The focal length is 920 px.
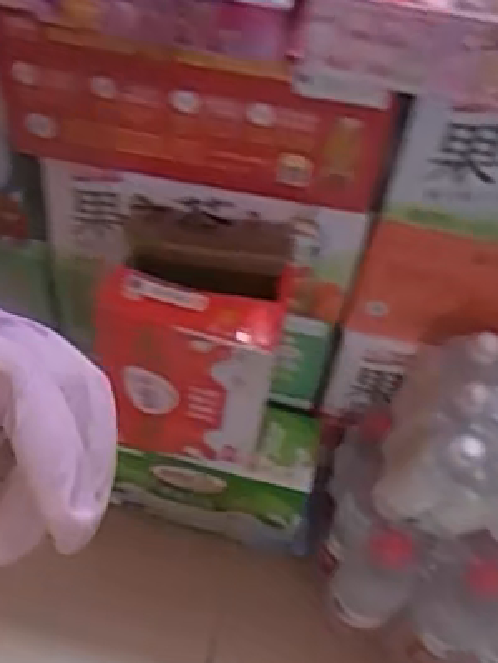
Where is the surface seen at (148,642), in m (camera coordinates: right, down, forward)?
(-0.151, 0.466, 1.361)

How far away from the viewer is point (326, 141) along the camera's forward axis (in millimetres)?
960

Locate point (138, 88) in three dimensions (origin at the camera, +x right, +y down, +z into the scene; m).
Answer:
(-0.113, -0.246, 0.942)

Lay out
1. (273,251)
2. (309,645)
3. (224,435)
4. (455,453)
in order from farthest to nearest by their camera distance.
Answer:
1. (309,645)
2. (224,435)
3. (273,251)
4. (455,453)

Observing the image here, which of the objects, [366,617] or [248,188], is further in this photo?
[366,617]

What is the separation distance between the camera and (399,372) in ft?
4.06

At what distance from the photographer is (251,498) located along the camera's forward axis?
1.33 meters

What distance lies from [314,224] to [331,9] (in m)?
0.30

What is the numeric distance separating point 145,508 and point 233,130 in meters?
0.70

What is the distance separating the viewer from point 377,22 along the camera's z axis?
813 mm

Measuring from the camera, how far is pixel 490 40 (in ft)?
2.65

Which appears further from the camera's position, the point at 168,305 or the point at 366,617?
the point at 366,617

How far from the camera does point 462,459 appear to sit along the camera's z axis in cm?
97.2

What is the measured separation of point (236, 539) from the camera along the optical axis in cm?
142.9

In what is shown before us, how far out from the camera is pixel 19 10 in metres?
0.90

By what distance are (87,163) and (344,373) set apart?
468 millimetres

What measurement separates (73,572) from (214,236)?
623 millimetres

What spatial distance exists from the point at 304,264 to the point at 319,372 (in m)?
0.22

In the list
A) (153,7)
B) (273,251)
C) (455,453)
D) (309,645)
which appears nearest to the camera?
(153,7)

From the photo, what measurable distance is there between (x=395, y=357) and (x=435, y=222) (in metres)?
0.23

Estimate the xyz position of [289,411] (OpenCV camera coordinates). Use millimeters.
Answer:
(60, 121, 1382)

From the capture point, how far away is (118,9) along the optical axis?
85.5cm

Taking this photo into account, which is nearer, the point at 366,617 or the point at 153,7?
the point at 153,7
